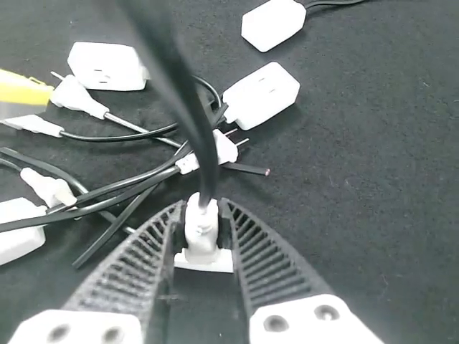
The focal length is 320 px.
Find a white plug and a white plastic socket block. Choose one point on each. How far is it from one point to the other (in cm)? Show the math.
White plug: pixel (270, 89), depth ~ 22.2 cm
White plastic socket block: pixel (102, 66), depth ~ 22.6 cm
Difference in the image plane ~ 11.6 cm
Depth difference = 22.6 - 22.2 = 0.4 cm
Straight-line distance = sqrt(difference in the image plane**2 + depth difference**2) = sqrt(11.6**2 + 0.4**2) = 11.6 cm
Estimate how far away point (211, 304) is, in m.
0.179
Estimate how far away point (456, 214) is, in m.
0.202
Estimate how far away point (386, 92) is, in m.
0.245
